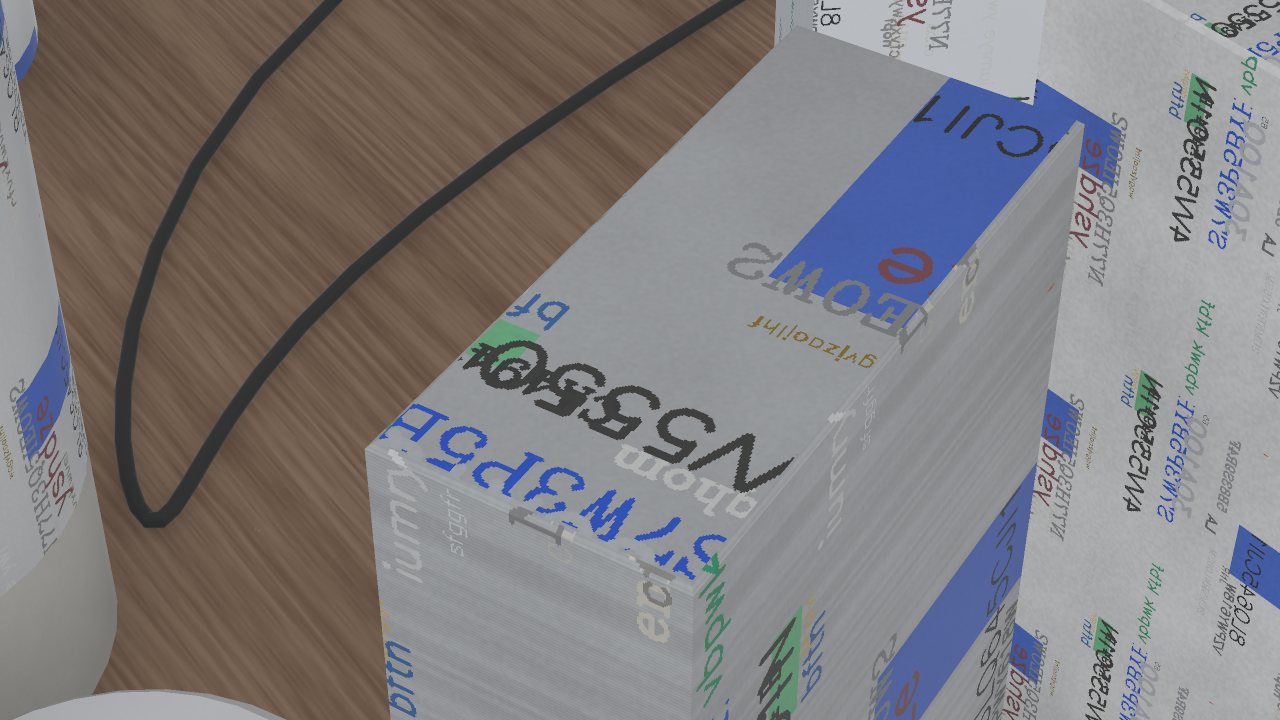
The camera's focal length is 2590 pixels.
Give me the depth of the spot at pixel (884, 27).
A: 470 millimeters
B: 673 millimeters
A
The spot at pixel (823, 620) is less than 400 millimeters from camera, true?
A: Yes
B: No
A
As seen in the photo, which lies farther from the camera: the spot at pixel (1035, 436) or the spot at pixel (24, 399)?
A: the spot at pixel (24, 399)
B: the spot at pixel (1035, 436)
A
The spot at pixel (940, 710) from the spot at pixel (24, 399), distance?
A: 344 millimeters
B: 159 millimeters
B
